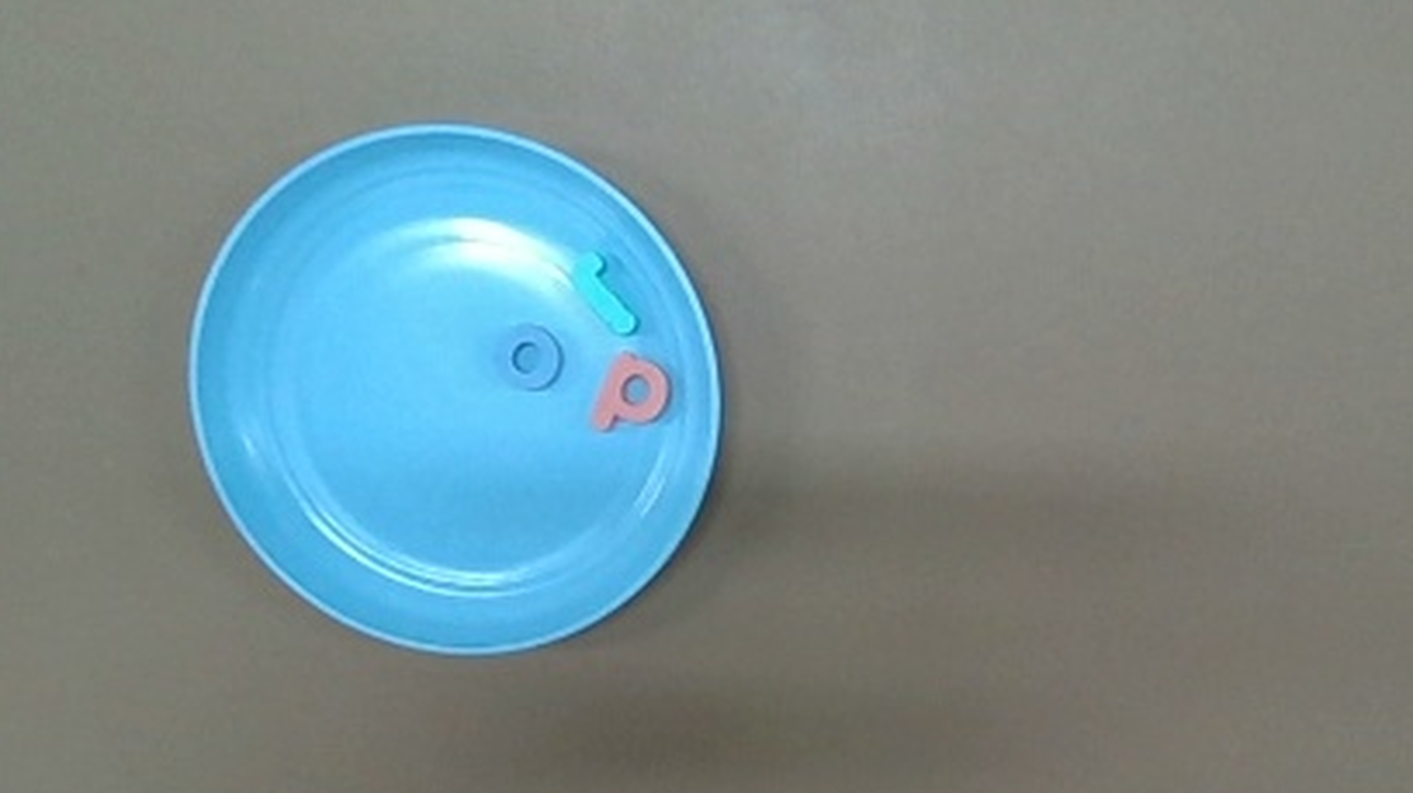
40 cm wide hole, the blue plate pass or not
A: Yes
B: No

A

Depth estimate for the blue plate, please.
A: 142.2 cm
B: 31.5 cm
C: 52.1 cm
D: 86.1 cm

C

